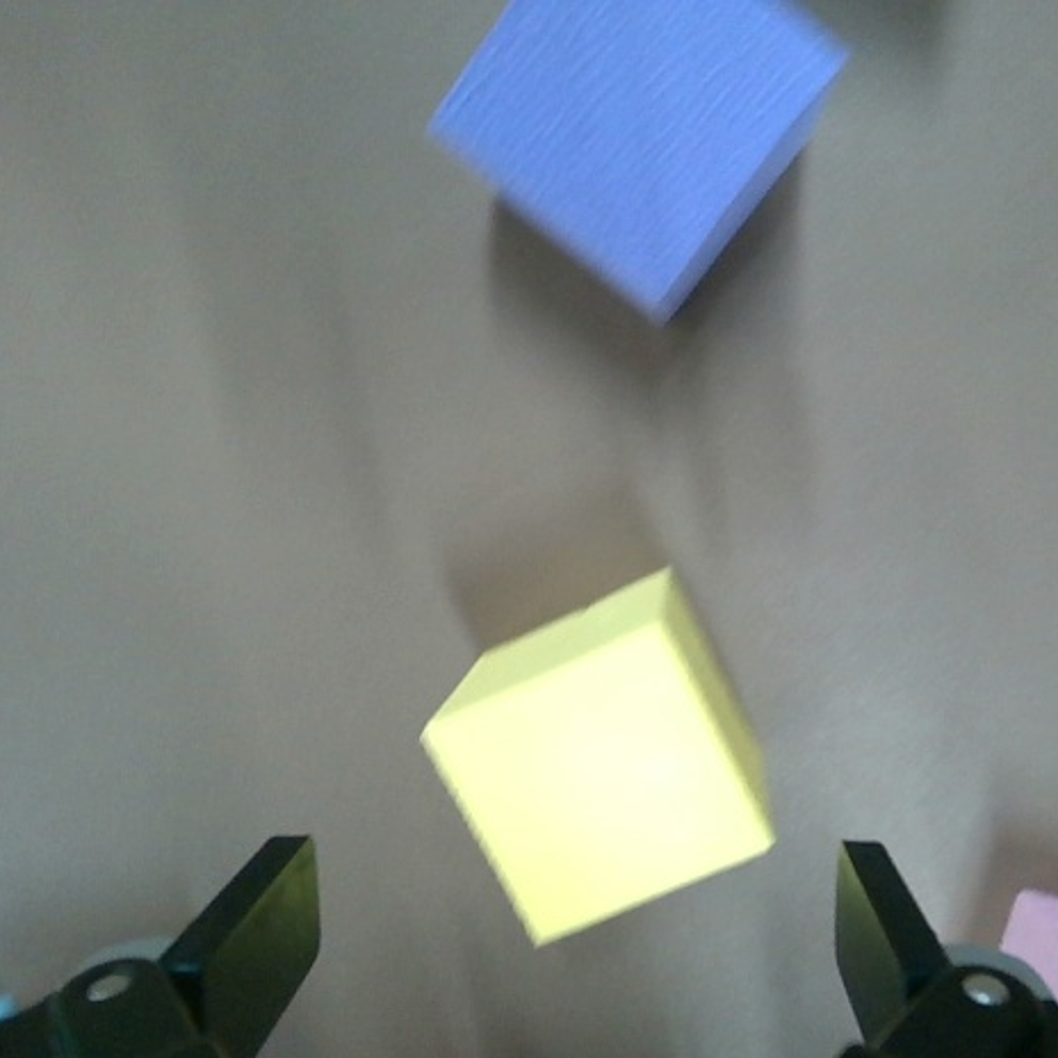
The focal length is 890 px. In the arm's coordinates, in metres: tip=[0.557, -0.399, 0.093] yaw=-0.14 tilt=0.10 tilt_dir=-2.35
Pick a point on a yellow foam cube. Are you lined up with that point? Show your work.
Yellow foam cube: at (596, 753)
Spot straight below the gripper: (597, 794)
Error right in the image ≈ 0.000 m
Error up in the image ≈ 0.010 m
Image right, in the arm's axes = (cos(yaw), sin(yaw)) = (cos(-0.14), sin(-0.14)) = (0.990, -0.140)
Image up, in the arm's axes = (-sin(yaw), cos(yaw)) = (0.140, 0.990)
Move = error right * image right + error up * image up = 0.000 * (0.990, -0.140) + 0.010 * (0.140, 0.990) = (0.001, 0.010) m
Goal = tip + move = (0.557, -0.399) + (0.001, 0.010) = (0.558, -0.389) m
Distance to move = sqrt(0.001^2 + 0.010^2) = 0.010 m
Lined up (within 0.02 m)? 0.010 < 0.02, so yes
